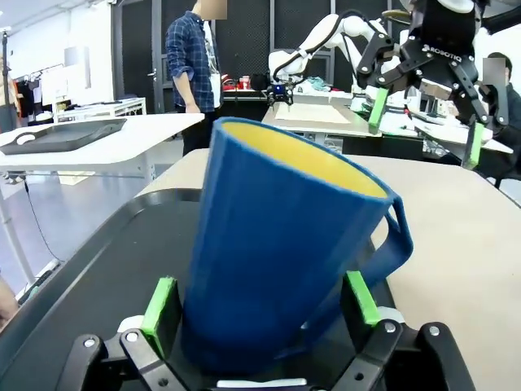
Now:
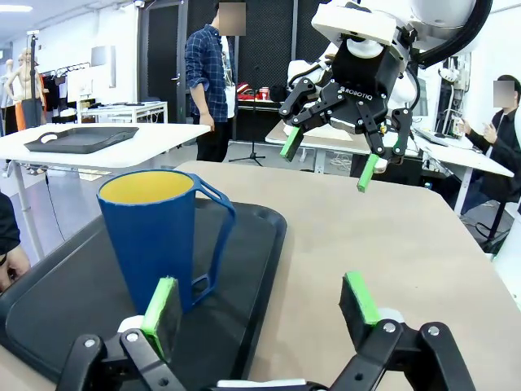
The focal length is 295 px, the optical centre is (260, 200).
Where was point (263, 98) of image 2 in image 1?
[244, 88]
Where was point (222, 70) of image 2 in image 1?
[206, 57]
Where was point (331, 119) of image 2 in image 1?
[423, 80]
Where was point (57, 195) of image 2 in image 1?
[38, 203]
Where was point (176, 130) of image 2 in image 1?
[167, 120]
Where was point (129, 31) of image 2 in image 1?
[102, 28]
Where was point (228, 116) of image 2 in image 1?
[214, 105]
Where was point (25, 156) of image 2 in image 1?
[2, 161]
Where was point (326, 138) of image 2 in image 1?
[322, 122]
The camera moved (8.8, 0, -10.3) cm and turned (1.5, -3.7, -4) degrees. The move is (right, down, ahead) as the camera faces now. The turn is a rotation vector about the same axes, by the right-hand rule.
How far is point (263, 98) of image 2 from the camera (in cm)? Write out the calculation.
Same point in image 1: (244, 88)
Lens distortion: too large to triangulate
Estimated depth: about 389.5 cm
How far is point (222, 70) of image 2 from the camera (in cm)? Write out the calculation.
Same point in image 1: (206, 57)
Lens distortion: too large to triangulate
Estimated depth: about 175.6 cm
